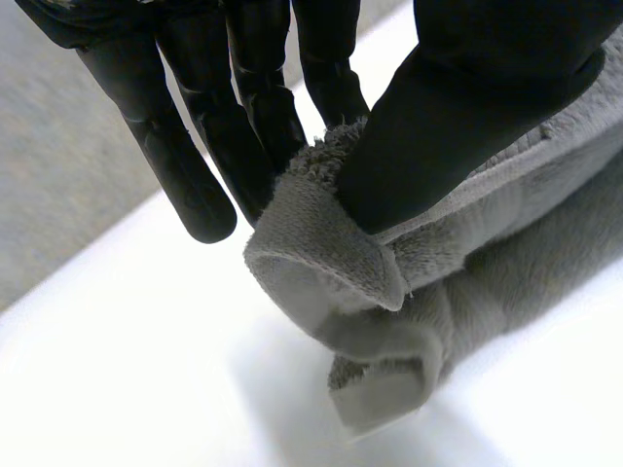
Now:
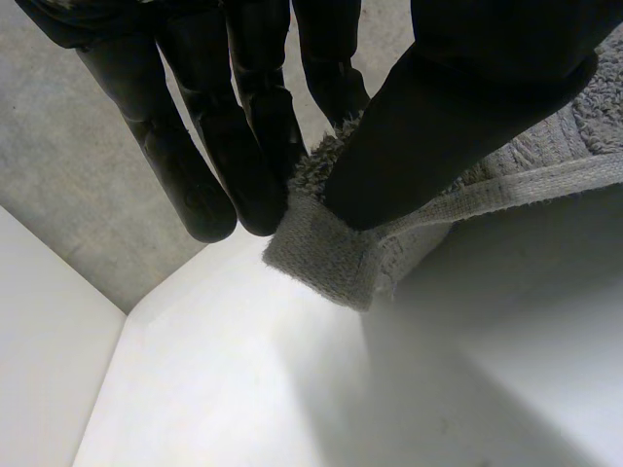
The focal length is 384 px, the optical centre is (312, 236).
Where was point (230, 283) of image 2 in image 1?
[94, 317]
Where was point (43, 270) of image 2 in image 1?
out of view
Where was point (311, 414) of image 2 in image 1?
out of view
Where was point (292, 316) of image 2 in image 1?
[167, 363]
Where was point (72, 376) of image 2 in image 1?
out of view
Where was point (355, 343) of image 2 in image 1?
[231, 396]
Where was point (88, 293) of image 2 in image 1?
out of view
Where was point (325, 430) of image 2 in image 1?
out of view
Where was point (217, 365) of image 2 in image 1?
[83, 423]
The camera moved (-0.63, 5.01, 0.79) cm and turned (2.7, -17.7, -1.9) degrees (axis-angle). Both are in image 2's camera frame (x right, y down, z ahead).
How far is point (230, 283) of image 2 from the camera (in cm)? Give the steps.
Same point in image 1: (94, 317)
Lens distortion: small
Corrected for the turn = (94, 317) rotated by (-2.7, 17.7, 1.9) degrees = (227, 321)
Parallax in y = 321 - 283 = 38 px
Pixels from centre = 321 - 236 = 85 px
Depth = (focal length * move down - pixels from centre * move ahead) / parallax = (384 * 5.01 - 85 * 0.79) / 38 = (1923.84 - 67.15) / 38 = 1856.69 / 38 = 48.9 cm
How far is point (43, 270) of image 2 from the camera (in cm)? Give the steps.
Same point in image 1: out of view, so can't triangulate
Depth ≈ 56.6 cm
